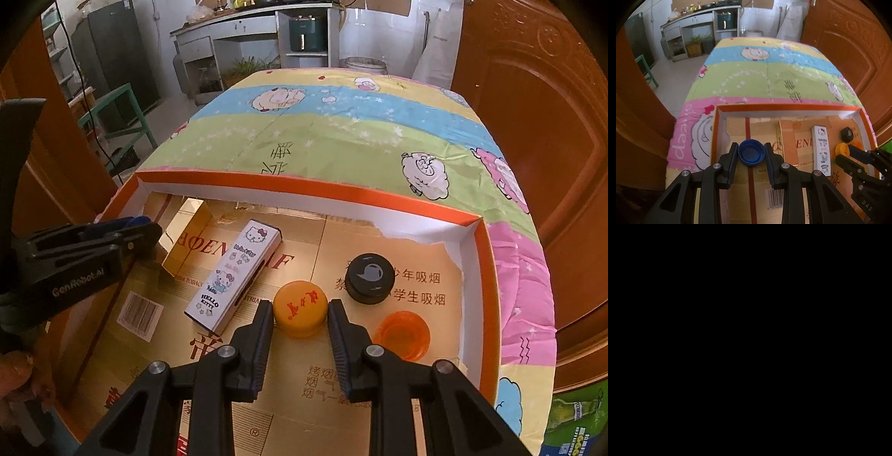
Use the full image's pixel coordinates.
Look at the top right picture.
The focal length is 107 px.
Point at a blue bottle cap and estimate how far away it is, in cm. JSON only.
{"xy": [751, 152], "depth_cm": 11.4}
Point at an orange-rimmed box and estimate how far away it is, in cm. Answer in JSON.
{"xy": [788, 108], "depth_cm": 13.8}
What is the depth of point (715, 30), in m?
1.05
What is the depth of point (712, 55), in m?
0.28
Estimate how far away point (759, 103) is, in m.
0.13
